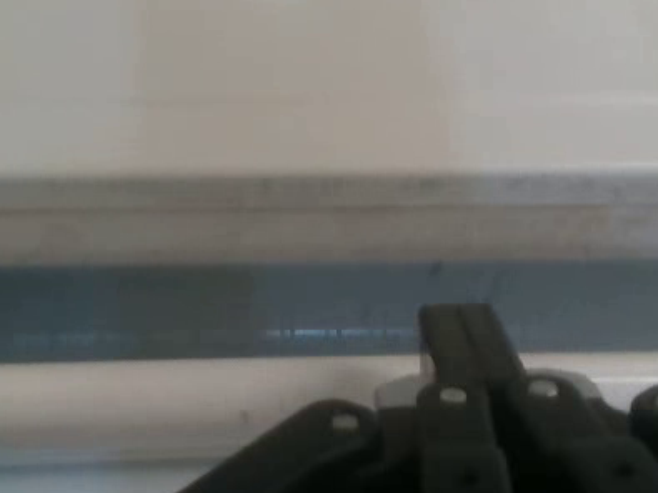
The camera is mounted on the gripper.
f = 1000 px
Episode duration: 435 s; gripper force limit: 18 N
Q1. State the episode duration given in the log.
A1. The episode duration is 435 s.

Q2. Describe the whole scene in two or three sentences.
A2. Dark gripper fingers reach in from the bottom right, in front of a pale surface crossed by horizontal bands. A wide grey-blue strip runs across the middle, with off-white ledges or bars above and below it. The upper part of the view is a plain, light cream and whitish surface.

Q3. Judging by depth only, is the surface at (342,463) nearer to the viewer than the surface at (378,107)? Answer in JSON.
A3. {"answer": true}

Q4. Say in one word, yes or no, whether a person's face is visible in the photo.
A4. No

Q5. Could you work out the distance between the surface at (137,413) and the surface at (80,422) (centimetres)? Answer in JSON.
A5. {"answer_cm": 1.2}

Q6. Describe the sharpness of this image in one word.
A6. Blurry

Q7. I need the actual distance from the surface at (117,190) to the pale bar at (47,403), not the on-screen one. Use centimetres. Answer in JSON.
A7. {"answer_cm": 5.6}

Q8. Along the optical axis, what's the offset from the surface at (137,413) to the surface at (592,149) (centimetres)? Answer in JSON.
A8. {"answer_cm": 3.4}

